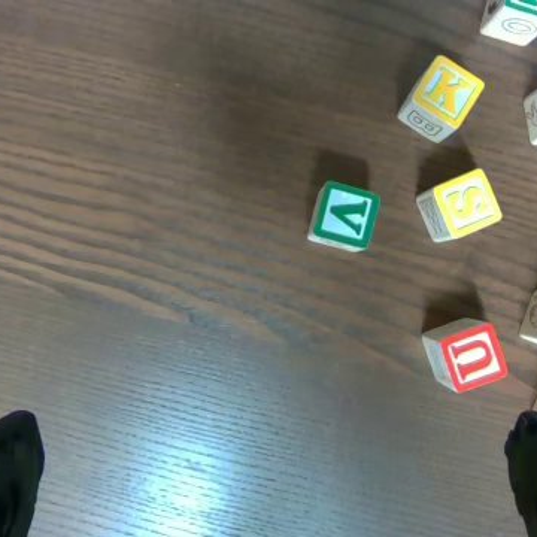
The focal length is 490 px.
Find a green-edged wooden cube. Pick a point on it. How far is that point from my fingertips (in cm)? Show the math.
Where the fingertips would meet: at (265, 441), depth ≈ 9.5 cm
Green-edged wooden cube: at (348, 206), depth ≈ 25.7 cm
Forward = object depth - fingertip depth = 25.7 - 9.5 = 16.2 cm
Right of the fingertips ≈ 4.2 cm
Down from the fingertips ≈ -6.7 cm
Straight-line distance = √(forward² + right² + down²) = √(16.2² + 4.2² + (-6.7)²) = 18.0 cm
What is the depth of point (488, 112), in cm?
29.1
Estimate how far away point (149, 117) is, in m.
0.287
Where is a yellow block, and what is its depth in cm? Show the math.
Location: (448, 91)
Edge pixels: (423, 76), (471, 106)
Span in the image = √((471 - 423)² + (106 - 76)²) = 57 px
Actual span ≈ 3.1 cm
Distance from the camera = focal length × actual span / span in the image = 490 × 3.1 / 57 = 26.6 cm
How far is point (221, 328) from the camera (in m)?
0.285
